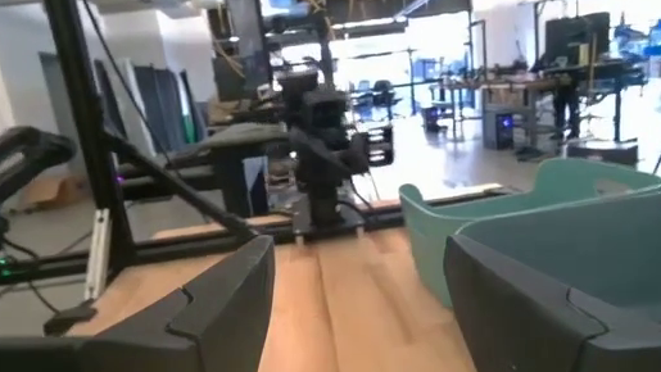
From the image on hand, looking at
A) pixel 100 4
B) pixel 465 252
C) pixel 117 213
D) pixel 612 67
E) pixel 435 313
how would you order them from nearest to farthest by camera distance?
pixel 465 252
pixel 435 313
pixel 117 213
pixel 612 67
pixel 100 4

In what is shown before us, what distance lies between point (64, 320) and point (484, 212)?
593mm

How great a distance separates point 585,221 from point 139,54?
602.6cm

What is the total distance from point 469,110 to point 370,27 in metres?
1.77

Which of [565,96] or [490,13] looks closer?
[565,96]

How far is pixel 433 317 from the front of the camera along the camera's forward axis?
0.47m

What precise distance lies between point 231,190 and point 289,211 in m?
0.40

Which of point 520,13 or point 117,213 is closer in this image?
point 117,213

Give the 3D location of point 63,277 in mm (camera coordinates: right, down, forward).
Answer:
(-468, 161, 721)

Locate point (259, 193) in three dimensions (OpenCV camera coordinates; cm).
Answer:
(-23.8, 2.3, 140.1)

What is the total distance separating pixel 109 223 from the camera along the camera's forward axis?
686 millimetres

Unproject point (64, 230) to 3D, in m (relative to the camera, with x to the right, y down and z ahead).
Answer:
(-2.611, 0.435, 4.039)

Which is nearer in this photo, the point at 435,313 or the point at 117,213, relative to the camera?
the point at 435,313

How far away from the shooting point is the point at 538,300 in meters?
0.07

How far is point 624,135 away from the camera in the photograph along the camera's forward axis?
168.91 inches

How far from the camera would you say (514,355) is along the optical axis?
76 mm

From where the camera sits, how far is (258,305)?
0.287 feet

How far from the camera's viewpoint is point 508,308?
0.08 meters

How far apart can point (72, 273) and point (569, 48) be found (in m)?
4.85

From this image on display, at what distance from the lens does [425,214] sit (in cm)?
45.0

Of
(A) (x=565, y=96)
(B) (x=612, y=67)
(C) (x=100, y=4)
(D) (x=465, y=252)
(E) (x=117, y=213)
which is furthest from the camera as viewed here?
(C) (x=100, y=4)

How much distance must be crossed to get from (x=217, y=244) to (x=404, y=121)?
5.08 m

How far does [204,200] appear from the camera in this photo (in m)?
0.71
